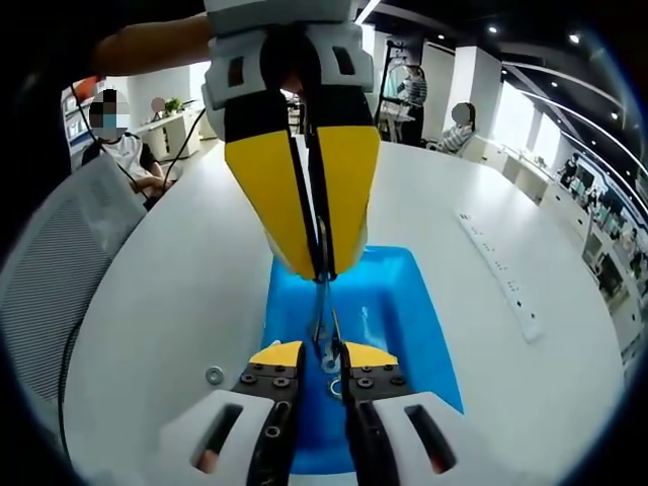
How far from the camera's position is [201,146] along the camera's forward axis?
3002 mm

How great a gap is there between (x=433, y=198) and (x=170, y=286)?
0.46 m

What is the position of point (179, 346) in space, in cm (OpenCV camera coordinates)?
(-13.3, 9.1, 14.7)

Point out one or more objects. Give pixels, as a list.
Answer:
- tweezers (324, 300)

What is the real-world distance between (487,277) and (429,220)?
0.14 m

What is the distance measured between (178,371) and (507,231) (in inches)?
22.53

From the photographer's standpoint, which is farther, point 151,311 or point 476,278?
point 476,278

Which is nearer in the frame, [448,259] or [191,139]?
[448,259]

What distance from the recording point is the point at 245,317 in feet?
0.59

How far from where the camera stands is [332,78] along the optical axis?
64 mm

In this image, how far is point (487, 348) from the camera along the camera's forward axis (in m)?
0.16

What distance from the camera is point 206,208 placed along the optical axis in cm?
30.8

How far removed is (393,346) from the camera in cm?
16.7

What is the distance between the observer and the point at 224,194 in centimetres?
34.0

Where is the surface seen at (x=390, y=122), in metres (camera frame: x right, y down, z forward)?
(0.672, -1.304, 1.876)

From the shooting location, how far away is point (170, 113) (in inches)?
89.32

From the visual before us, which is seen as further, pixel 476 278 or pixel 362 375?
pixel 476 278

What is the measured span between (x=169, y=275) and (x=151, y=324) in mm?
67
